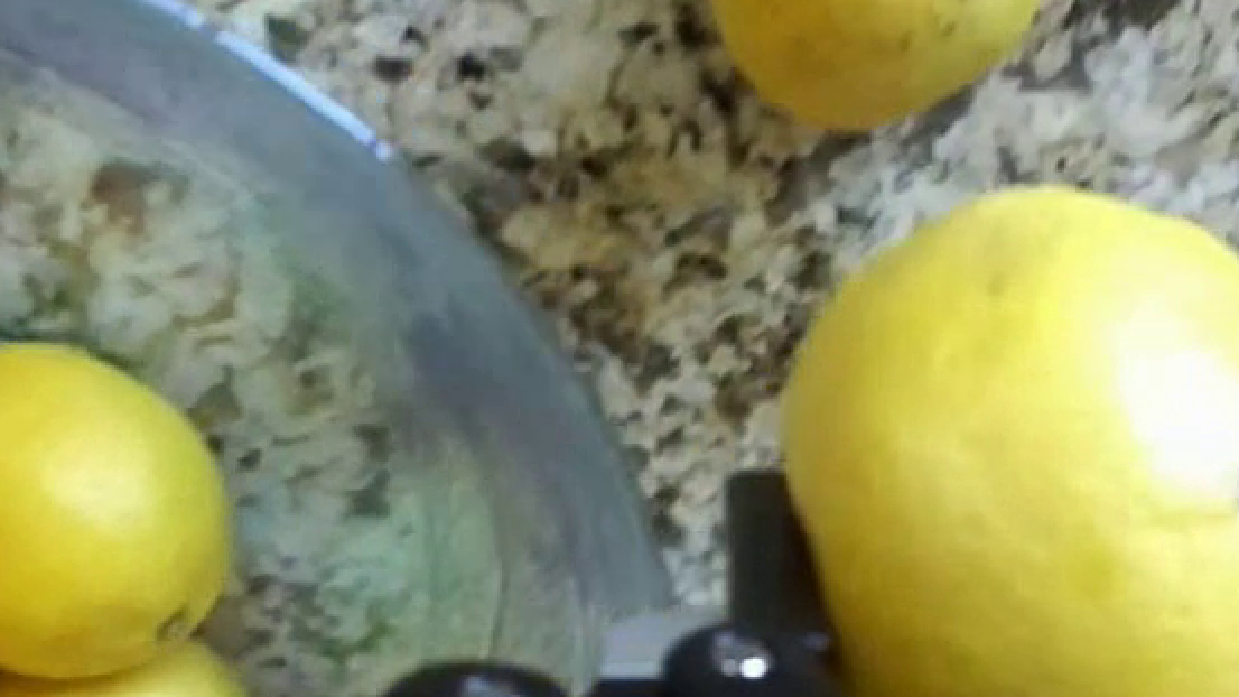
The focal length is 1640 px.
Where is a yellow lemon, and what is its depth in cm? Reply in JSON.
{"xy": [43, 469], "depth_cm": 28.2}
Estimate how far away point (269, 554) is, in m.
0.361
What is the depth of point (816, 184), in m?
0.346
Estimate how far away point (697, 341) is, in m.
0.359
